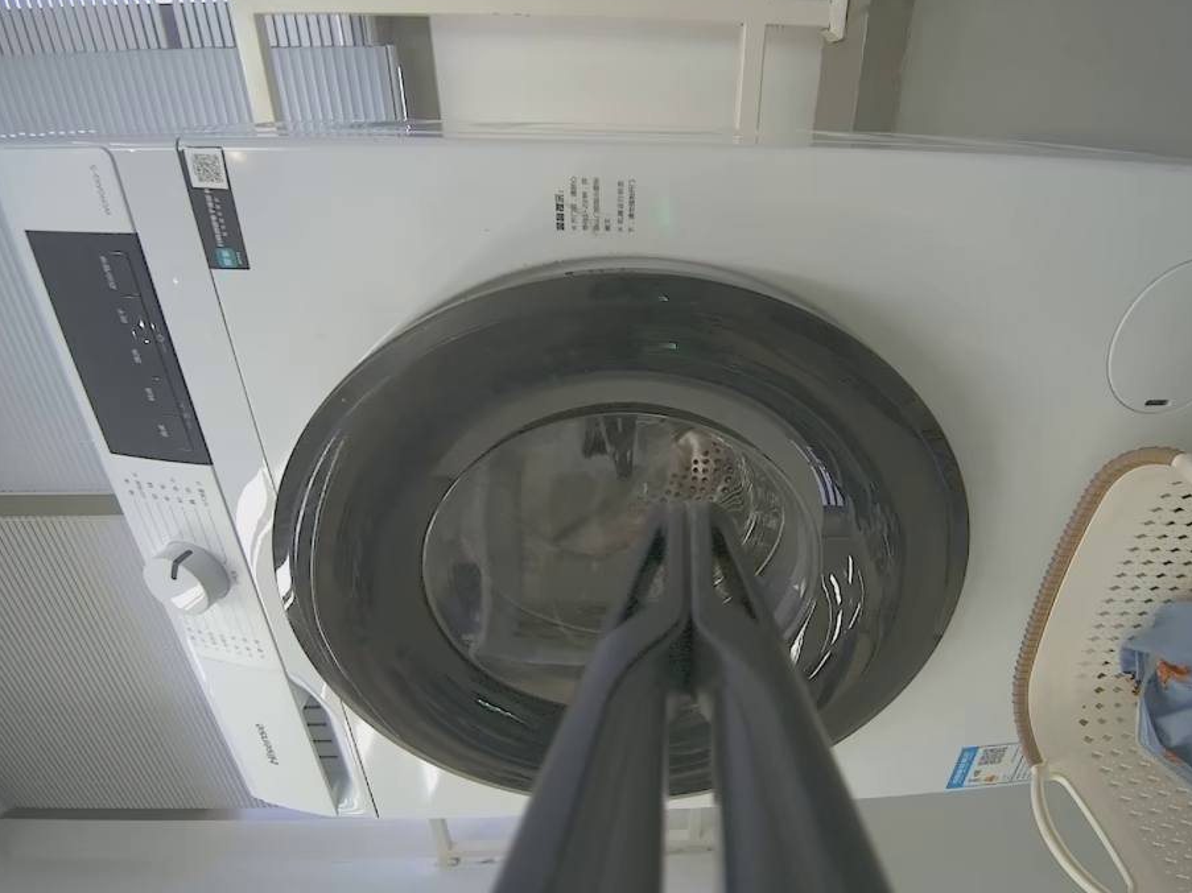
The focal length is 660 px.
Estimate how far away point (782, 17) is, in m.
1.014
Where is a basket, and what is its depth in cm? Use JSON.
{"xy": [1176, 528], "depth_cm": 43.3}
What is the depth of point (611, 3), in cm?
95.8
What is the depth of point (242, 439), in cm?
41.9
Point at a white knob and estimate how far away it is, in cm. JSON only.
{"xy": [185, 574], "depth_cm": 45.4}
